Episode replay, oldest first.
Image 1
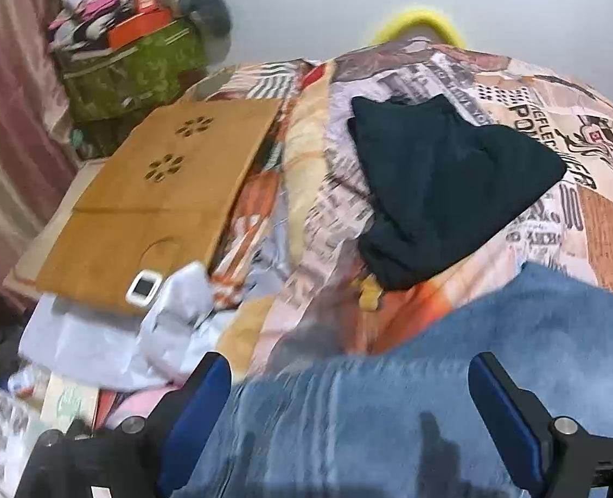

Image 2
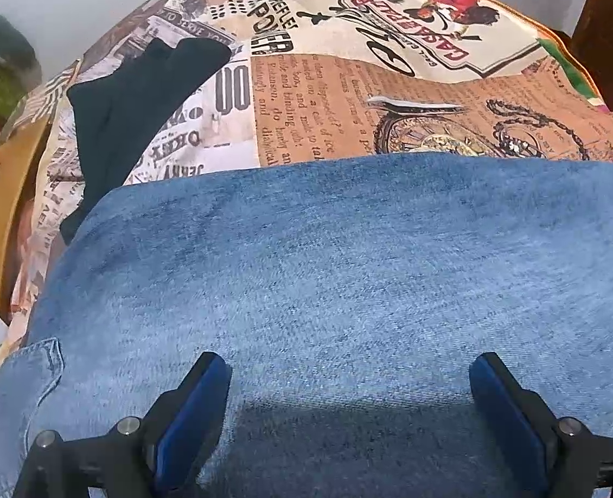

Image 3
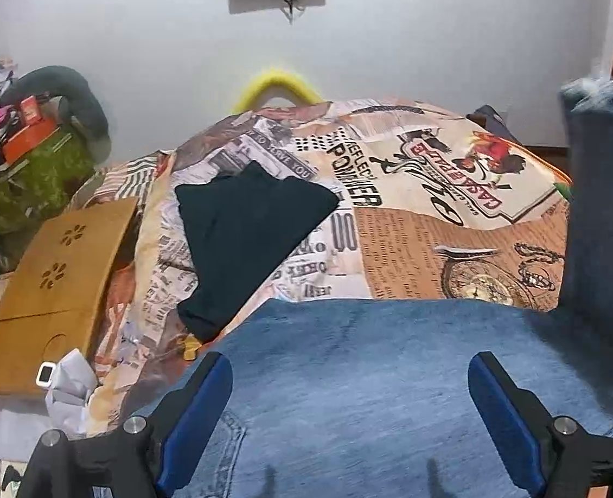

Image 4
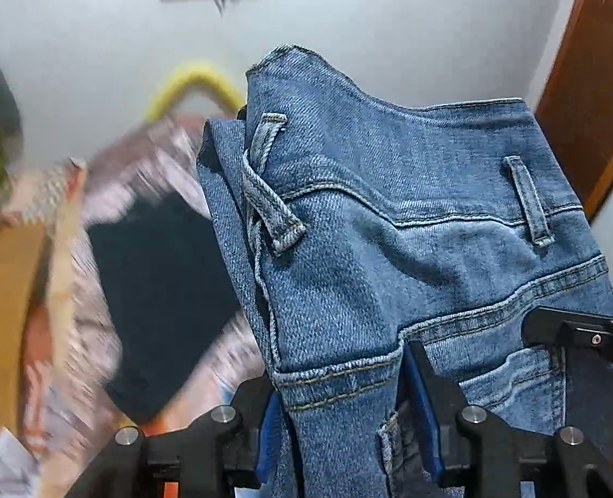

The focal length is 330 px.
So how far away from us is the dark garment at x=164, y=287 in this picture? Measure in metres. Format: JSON {"answer_m": 0.414}
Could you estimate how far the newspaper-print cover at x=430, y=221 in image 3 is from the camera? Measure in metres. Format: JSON {"answer_m": 0.445}
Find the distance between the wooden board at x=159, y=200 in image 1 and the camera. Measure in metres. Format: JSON {"answer_m": 0.491}
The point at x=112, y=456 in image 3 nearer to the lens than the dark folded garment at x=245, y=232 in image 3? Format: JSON {"answer": true}
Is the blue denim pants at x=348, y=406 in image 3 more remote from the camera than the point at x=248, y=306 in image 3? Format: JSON {"answer": false}
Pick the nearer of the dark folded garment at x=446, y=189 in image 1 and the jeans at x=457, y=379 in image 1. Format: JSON {"answer": "jeans"}
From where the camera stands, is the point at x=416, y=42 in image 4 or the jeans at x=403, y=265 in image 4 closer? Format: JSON {"answer": "jeans at x=403, y=265 in image 4"}
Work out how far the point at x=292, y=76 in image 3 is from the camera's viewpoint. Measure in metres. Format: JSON {"answer_m": 1.419}
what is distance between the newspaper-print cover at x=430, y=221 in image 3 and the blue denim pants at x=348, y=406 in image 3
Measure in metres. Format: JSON {"answer_m": 0.311}
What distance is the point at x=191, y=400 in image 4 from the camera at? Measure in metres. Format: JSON {"answer_m": 0.280}
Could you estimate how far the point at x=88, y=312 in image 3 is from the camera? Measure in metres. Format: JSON {"answer_m": 0.481}
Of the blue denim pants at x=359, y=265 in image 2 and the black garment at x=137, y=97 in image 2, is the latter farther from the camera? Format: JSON {"answer": true}
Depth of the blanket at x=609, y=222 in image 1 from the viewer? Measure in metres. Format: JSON {"answer_m": 0.272}
